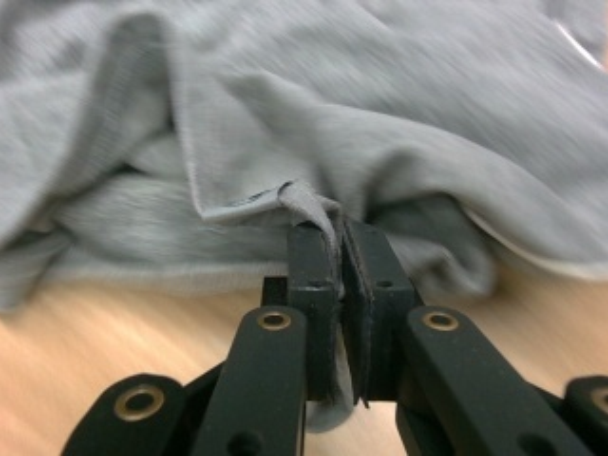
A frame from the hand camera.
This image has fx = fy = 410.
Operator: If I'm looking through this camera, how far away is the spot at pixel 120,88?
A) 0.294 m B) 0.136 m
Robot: B) 0.136 m
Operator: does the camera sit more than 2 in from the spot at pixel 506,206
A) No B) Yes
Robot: B) Yes
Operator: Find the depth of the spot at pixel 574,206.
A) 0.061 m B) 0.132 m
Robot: B) 0.132 m
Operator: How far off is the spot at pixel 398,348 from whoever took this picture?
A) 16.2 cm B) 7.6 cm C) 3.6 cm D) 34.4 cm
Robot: B) 7.6 cm
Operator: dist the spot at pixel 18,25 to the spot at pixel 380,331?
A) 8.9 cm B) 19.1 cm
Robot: B) 19.1 cm
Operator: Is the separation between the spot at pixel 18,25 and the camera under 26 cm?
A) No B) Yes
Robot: B) Yes
